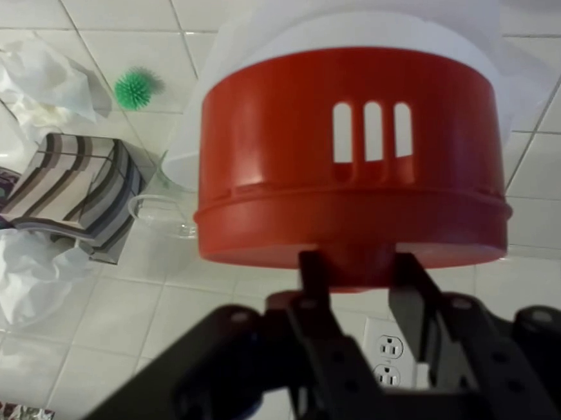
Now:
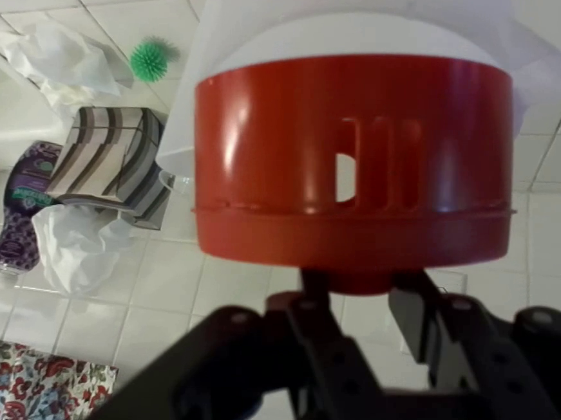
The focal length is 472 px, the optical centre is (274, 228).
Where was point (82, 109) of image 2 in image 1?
[49, 135]
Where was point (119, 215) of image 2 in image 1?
[77, 244]
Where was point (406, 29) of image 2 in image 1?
[441, 34]
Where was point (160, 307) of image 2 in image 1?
[106, 348]
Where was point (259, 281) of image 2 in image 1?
hidden
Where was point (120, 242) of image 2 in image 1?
[75, 272]
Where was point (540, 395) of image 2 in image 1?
on the gripper
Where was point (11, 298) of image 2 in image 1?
out of view
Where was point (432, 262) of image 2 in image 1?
moved
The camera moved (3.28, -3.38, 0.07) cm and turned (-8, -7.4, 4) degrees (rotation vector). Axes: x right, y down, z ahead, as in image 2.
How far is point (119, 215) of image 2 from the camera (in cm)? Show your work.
In image 1: (77, 244)
Lens distortion: small
Corrected for the turn = (77, 244) rotated by (8, 7.4, -4) degrees = (144, 190)
Parallax in x = 144 - 119 = 25 px
Pixels from centre = 144 - 274 = -130 px
Depth = (focal length * move right - pixels from centre * move ahead) / parallax = (472 * 3.28 - (-130) * 0.07) / 25 = (1548.16 - (-9.1)) / 25 = 1557.26 / 25 = 62.3 cm
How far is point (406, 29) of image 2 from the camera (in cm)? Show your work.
In image 1: (441, 34)
Lens distortion: small
Corrected for the turn = (441, 34) rotated by (8, 7.4, -4) degrees = (511, -78)
Parallax in y = -78 - 29 = -107 px
Pixels from centre = -78 - 228 = -306 px
Depth = (focal length * move down - pixels from centre * move ahead) / parallax = (472 * (-3.38) - (-306) * 0.07) / (-107) = (-1595.36 - (-21.42)) / (-107) = -1573.94 / (-107) = 14.7 cm
